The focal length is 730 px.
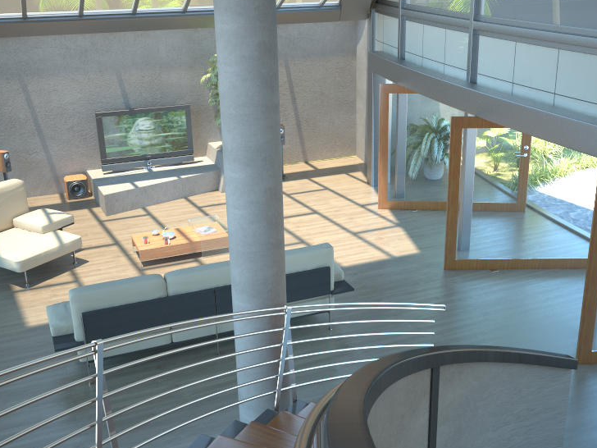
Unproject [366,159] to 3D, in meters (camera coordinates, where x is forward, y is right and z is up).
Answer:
(13.96, 1.30, 1.24)

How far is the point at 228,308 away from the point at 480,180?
11.7ft

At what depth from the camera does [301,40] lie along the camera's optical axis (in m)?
13.4

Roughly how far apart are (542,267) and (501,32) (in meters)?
3.02

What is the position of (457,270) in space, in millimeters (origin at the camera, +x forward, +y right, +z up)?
(9191, 2024, -591)

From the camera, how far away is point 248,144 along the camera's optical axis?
458 centimetres

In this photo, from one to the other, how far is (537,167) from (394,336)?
9.39ft

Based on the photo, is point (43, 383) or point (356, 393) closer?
point (356, 393)

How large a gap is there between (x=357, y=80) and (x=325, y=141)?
132 cm

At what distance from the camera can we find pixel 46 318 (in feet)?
27.1

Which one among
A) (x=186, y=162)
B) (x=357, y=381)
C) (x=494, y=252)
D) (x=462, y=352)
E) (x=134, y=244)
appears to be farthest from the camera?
(x=186, y=162)

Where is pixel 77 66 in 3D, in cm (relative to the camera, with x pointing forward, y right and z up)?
(1215, -363, 258)

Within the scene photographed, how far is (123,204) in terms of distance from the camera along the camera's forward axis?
11.6 meters

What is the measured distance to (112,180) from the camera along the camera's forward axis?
12.1 metres

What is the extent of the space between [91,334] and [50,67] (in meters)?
6.63

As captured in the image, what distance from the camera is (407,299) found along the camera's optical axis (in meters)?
8.46

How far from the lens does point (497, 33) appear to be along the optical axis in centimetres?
835

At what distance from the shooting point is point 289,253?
7.47 m

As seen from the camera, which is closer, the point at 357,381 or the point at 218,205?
the point at 357,381

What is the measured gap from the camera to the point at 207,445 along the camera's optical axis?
4.24m

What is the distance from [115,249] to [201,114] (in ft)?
12.7

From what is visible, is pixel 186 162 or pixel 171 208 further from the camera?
pixel 186 162

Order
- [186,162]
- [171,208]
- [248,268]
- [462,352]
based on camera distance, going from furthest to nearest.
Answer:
[186,162] > [171,208] > [248,268] > [462,352]
